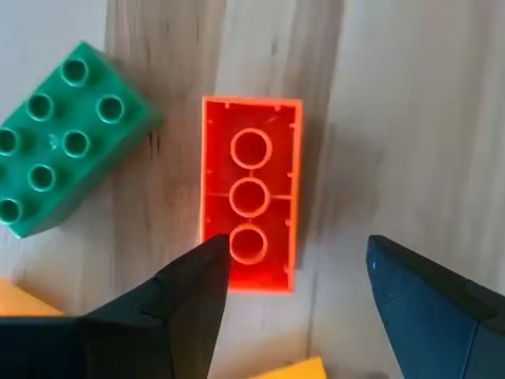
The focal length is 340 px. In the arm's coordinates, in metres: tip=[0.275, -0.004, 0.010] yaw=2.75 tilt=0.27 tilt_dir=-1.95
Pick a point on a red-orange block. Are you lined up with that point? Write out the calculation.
Red-orange block: at (251, 136)
Spot straight below the gripper: (299, 235)
Offset right in the picture ≈ -0.017 m
Offset up in the picture ≈ 0.038 m
Picture right, in the arm's axes = (cos(yaw), sin(yaw)) = (cos(2.75), sin(2.75)) = (-0.924, 0.382)
Picture up, in the arm's axes = (-sin(yaw), cos(yaw)) = (-0.382, -0.924)
Move = offset right × picture right + offset up × picture up = -0.017 × (-0.924, 0.382) + 0.038 × (-0.382, -0.924) = (0.001, -0.042) m
Target = tip + move = (0.275, -0.004) + (0.001, -0.042) = (0.276, -0.046) m
Distance to move = √(0.001² + (-0.042)²) = 0.042 m
Lined up (within 0.02 m)? 0.042 ≥ 0.02, so no
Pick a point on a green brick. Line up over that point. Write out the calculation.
Green brick: at (41, 162)
Spot straight below the gripper: (299, 235)
Offset right in the picture ≈ -0.084 m
Offset up in the picture ≈ 0.029 m
Picture right, in the arm's axes = (cos(yaw), sin(yaw)) = (cos(2.75), sin(2.75)) = (-0.924, 0.382)
Picture up, in the arm's axes = (-sin(yaw), cos(yaw)) = (-0.382, -0.924)
Move = offset right × picture right + offset up × picture up = -0.084 × (-0.924, 0.382) + 0.029 × (-0.382, -0.924) = (0.067, -0.059) m
Target = tip + move = (0.275, -0.004) + (0.067, -0.059) = (0.342, -0.063) m
Distance to move = √(0.067² + (-0.059)²) = 0.089 m
Lined up already (within 0.02 m)? 0.089 ≥ 0.02, so no
